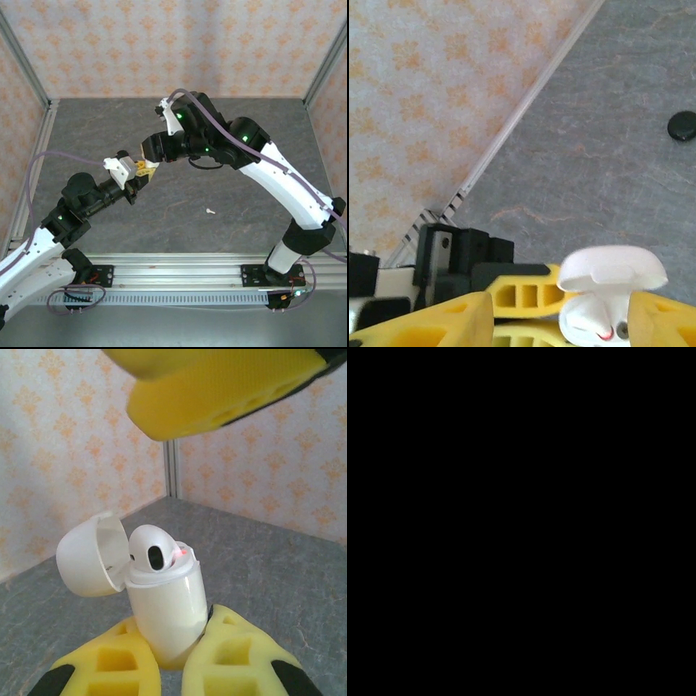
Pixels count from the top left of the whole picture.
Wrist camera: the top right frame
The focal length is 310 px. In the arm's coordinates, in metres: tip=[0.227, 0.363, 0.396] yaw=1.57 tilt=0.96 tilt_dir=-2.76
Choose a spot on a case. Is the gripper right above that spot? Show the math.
Case: at (600, 323)
Going straight down, the gripper lands at: (608, 310)
Gap right in the image ≈ -0.003 m
Gap up in the image ≈ -0.005 m
Image right, in the arm's axes = (cos(yaw), sin(yaw)) = (cos(1.57), sin(1.57)) = (0.001, 1.000)
Image up, in the arm's axes = (-sin(yaw), cos(yaw)) = (-1.000, 0.001)
Move = gap right × image right + gap up × image up = -0.003 × (0.001, 1.000) + (-0.005) × (-1.000, 0.001) = (0.005, -0.003) m
New position = tip + move = (0.227, 0.363) + (0.005, -0.003) = (0.232, 0.360) m
Distance to move = √(0.005² + (-0.003)²) = 0.006 m
Lined up (within 0.02 m)? 0.006 < 0.02, so yes
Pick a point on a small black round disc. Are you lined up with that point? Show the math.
Small black round disc: at (684, 126)
Going straight down, the gripper lands at: (608, 310)
Gap right in the image ≈ 0.029 m
Gap up in the image ≈ 0.270 m
Image right, in the arm's axes = (cos(yaw), sin(yaw)) = (cos(1.57), sin(1.57)) = (0.001, 1.000)
Image up, in the arm's axes = (-sin(yaw), cos(yaw)) = (-1.000, 0.001)
Move = gap right × image right + gap up × image up = 0.029 × (0.001, 1.000) + 0.270 × (-1.000, 0.001) = (-0.270, 0.029) m
New position = tip + move = (0.227, 0.363) + (-0.270, 0.029) = (-0.043, 0.392) m
Distance to move = √((-0.270)² + 0.029²) = 0.272 m
Lined up (within 0.02 m)? 0.272 ≥ 0.02, so no
